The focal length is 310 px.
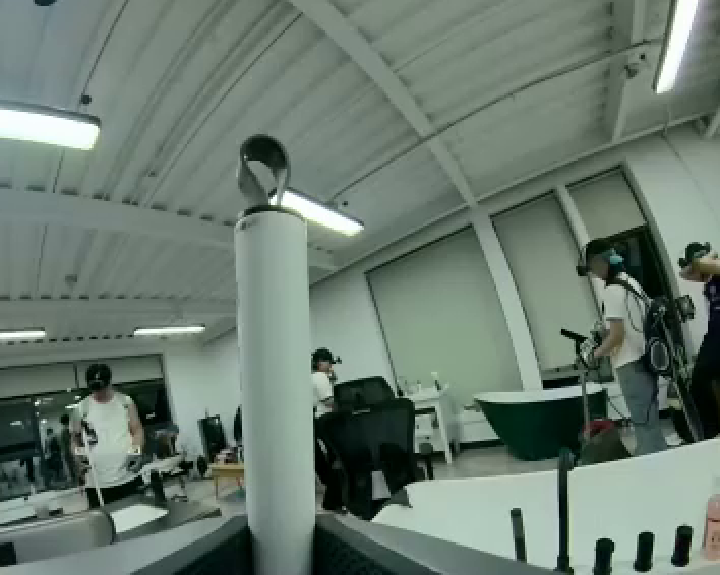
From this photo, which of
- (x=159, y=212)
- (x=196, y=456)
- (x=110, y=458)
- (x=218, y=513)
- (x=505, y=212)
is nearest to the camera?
(x=218, y=513)

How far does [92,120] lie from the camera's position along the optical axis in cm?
104.3

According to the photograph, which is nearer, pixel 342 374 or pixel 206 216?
pixel 206 216

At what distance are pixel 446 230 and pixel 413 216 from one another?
431mm

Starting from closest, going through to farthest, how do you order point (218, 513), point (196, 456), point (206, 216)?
point (218, 513) < point (206, 216) < point (196, 456)

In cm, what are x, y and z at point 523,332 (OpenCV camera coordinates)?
(178.5, 41.8, 326.3)

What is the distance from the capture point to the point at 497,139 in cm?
283.1

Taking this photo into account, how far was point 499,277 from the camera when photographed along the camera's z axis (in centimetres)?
348.9

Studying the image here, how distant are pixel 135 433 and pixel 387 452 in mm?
1596

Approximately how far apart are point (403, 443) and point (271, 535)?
5.183 feet

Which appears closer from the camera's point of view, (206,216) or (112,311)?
(206,216)

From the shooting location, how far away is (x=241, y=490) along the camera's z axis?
3.103 meters

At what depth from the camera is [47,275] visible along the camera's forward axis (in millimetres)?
2095

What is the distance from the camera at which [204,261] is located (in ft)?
10.618

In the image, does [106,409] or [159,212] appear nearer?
[106,409]

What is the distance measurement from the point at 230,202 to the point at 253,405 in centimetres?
276.9

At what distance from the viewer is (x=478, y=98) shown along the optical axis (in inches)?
90.85

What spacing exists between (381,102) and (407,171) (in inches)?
37.83

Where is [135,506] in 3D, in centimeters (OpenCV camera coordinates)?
(-105.7, 103.5, 96.2)

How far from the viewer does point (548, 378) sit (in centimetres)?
310.6

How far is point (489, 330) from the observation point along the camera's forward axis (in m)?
3.522

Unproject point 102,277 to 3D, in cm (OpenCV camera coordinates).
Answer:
(-270.1, -24.8, 260.2)
